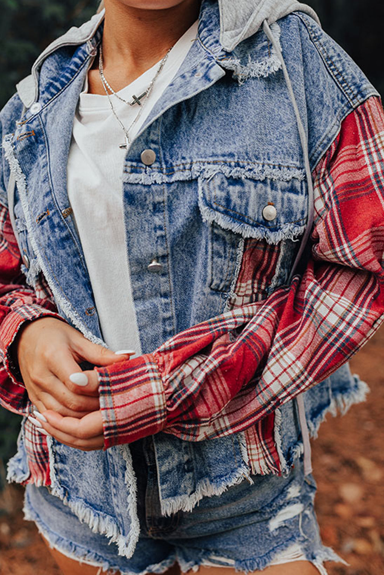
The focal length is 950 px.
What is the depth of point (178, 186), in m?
1.115
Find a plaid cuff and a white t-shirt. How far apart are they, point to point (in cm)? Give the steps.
Plaid cuff: at (131, 400), depth ~ 106.0 cm
White t-shirt: at (106, 192), depth ~ 113.1 cm
Gap in the image plane ~ 24.2 cm
Depth gap = 113.1 - 106.0 = 7.1 cm
Total distance = sqrt(gap in the image plane**2 + depth gap**2) = sqrt(24.2**2 + 7.1**2) = 25.2 cm
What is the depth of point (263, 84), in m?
1.098
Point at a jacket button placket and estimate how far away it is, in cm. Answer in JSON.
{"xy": [148, 240], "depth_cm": 112.5}
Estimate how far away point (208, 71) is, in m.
1.102
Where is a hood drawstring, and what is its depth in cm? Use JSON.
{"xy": [304, 237], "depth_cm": 113.4}
